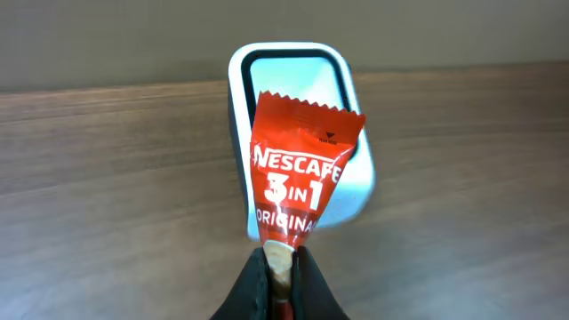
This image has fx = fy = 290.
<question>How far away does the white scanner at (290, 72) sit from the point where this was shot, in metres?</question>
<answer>It's about 0.21 metres away.</answer>
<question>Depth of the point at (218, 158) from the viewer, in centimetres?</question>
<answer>About 26 centimetres.</answer>
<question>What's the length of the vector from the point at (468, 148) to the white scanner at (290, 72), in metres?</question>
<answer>Estimated: 0.24 metres.</answer>
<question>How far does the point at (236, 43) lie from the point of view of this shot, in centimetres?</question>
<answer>It's about 28 centimetres away.</answer>
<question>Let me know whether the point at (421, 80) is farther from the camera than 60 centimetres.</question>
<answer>Nope.</answer>
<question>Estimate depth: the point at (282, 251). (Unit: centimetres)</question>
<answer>Close to 9 centimetres.</answer>
